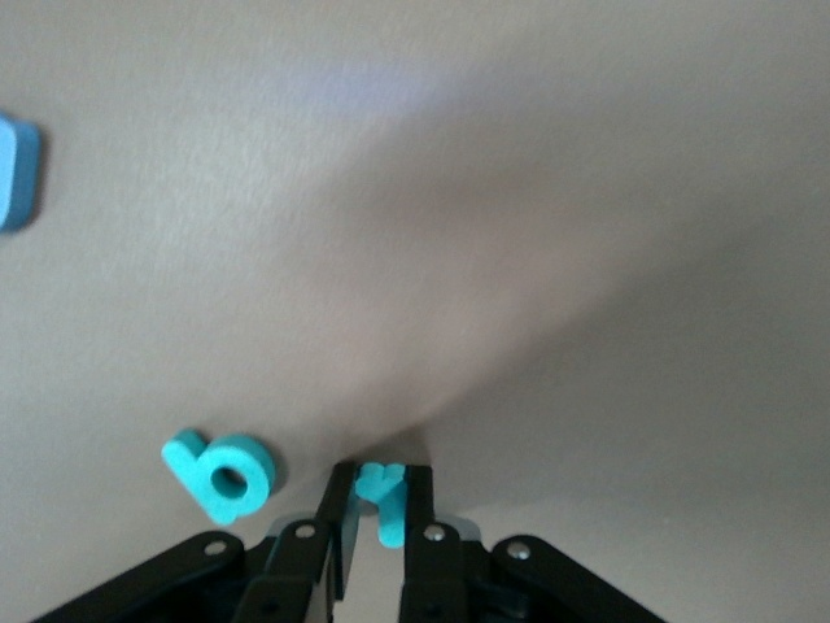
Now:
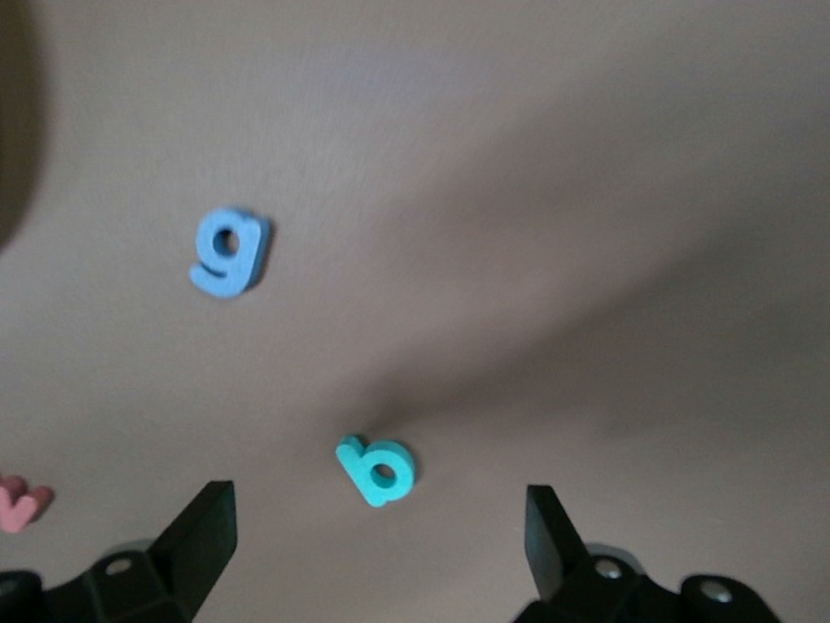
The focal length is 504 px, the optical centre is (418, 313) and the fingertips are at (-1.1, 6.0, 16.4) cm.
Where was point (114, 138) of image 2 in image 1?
out of view
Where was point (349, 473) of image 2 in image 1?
[182, 479]
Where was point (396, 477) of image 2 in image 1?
[247, 485]
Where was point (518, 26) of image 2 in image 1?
out of view
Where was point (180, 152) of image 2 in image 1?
out of view
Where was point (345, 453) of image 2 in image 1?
[176, 453]
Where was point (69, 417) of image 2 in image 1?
out of view
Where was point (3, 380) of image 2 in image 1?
out of view
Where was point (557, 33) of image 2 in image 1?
out of view
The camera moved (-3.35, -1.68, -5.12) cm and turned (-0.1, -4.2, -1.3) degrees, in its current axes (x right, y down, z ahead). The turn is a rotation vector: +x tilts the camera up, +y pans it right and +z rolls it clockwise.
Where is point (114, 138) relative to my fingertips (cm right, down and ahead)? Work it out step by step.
In image 1: out of view, so can't triangulate
Depth by eye ≈ 18.9 cm
Right of the camera ≈ -11.5 cm
Down from the camera ≈ -6.7 cm
Offset = (right, down, depth) - fingertips = (-11.5, -6.7, 18.9) - (-1.1, 6.0, 16.4) = (-10.4, -12.7, 2.5) cm
Between the fingers? no
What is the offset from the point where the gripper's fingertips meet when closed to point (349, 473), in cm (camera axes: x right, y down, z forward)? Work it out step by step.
In image 1: (182, 479)
Lens distortion: small
With the camera's turn undone = (182, 479) rotated by (0.1, 4.2, 1.3) degrees = (222, 468)
Shift in x = 222 - 349 = -127 px
Pixels from centre = 222 - 418 = -196 px
Depth = (focal length × move right - pixels from centre × move ahead) / shift = (504 × (-3.35) - (-196) × (-5.12)) / (-127) = (-1688.4 - 1003.52) / (-127) = -2691.92 / (-127) = 21.2 cm
Right of the camera = (x - centre x) × depth / focal length = (349 - 418) × 21.2 / 504 = -2.9 cm
Down from the camera = (y - centre y) × depth / focal length = (473 - 313) × 21.2 / 504 = 6.7 cm
Offset = (right, down, depth) - fingertips = (-2.9, 6.7, 21.2) - (-1.1, 6.0, 16.4) = (-1.8, 0.7, 4.8) cm
Between the fingers? no
